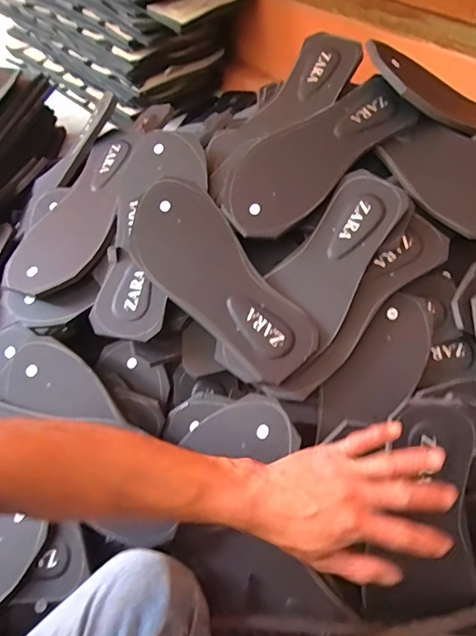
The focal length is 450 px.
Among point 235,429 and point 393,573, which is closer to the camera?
point 393,573

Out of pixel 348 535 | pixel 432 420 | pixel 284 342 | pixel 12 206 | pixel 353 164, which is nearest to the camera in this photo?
pixel 348 535

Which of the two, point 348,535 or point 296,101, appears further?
point 296,101

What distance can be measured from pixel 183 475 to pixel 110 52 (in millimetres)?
779

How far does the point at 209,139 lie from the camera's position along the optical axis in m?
0.55

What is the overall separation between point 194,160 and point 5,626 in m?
0.54

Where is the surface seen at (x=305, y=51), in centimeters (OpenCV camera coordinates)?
(8.3, -32.7, 54.8)

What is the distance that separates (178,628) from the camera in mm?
366

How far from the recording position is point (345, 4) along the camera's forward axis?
78.2 centimetres

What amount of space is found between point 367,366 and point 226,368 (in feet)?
0.51

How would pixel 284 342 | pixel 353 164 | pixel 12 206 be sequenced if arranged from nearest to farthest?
pixel 284 342, pixel 353 164, pixel 12 206

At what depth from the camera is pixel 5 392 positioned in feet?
1.58

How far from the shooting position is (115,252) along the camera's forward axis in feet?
1.59

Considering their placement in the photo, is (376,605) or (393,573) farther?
(376,605)

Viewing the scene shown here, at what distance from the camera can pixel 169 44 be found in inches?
31.66

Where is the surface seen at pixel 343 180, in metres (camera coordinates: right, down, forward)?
(0.116, -0.151, 0.488)

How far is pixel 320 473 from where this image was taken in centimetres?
36.0

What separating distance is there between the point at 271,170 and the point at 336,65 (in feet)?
0.58

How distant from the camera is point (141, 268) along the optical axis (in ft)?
1.56

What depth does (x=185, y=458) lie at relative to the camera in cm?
35.7

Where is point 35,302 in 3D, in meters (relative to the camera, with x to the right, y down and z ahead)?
(-0.228, -0.017, 0.501)

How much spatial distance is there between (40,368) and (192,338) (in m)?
0.17

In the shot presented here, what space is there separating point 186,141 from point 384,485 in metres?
0.41
